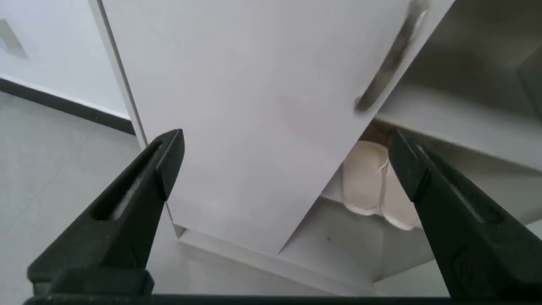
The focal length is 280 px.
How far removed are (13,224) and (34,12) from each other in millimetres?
574

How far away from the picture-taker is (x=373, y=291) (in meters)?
0.641

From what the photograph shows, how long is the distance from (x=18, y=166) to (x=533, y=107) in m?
1.219

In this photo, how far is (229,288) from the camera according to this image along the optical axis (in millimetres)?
737

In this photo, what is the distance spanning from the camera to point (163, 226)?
77.6 centimetres

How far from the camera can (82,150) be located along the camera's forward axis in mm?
886

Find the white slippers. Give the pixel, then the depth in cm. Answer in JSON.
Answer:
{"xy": [378, 184], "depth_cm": 53.1}

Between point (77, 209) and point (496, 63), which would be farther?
point (77, 209)

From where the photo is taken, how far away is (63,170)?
0.856 m

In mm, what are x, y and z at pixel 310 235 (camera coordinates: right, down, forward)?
(103, 211, 697)

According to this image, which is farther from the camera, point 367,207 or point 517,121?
point 367,207

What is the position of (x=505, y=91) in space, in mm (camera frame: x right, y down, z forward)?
(324, -85, 376)

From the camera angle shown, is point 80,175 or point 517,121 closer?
point 517,121

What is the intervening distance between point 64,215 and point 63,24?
1.713 ft

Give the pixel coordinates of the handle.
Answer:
[396, 52]

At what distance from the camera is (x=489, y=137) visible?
0.342 meters

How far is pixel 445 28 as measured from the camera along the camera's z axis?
423 millimetres

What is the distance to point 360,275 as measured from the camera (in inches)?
25.72

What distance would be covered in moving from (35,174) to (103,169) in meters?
0.195
